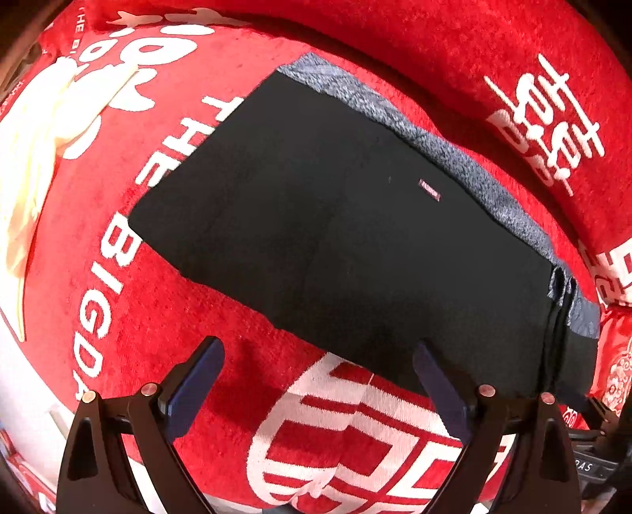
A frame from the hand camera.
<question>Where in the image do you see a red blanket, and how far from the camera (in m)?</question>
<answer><245, 356>, 0.139 m</answer>
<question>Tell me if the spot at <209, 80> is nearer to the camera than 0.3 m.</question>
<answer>Yep</answer>
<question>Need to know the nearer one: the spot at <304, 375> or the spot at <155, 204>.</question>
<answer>spot at <155, 204></answer>
